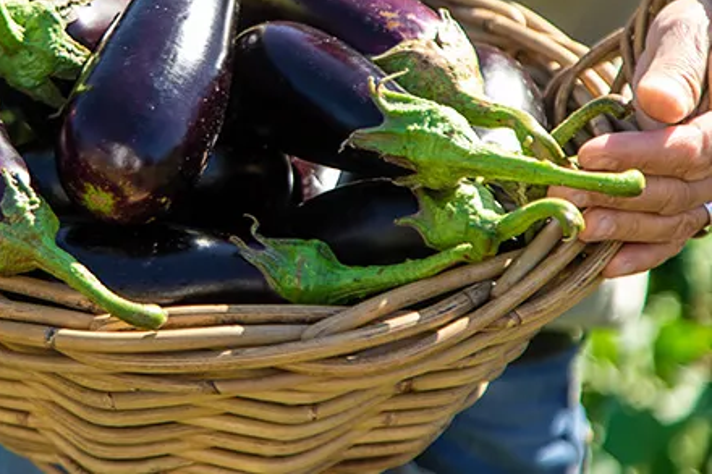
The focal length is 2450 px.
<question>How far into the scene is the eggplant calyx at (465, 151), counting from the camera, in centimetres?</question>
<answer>91.1 centimetres</answer>
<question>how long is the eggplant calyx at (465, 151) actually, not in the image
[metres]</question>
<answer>0.109 metres</answer>
